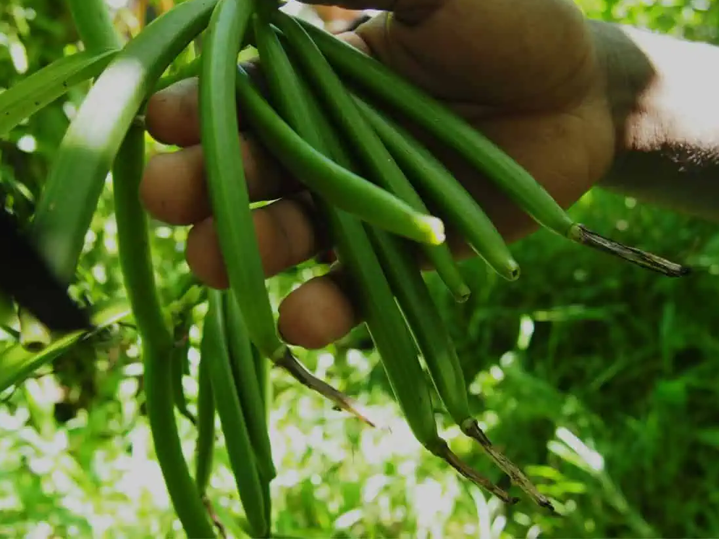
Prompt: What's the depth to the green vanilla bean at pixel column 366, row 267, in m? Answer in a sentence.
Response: From the viewpoint of this photo, the green vanilla bean at pixel column 366, row 267 is 0.351 metres away.

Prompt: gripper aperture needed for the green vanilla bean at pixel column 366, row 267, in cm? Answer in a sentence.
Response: The span of the green vanilla bean at pixel column 366, row 267 from edge to edge is 1.1 centimetres.

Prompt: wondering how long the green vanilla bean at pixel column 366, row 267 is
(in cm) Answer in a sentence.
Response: In real life, the green vanilla bean at pixel column 366, row 267 is about 17.0 centimetres long.

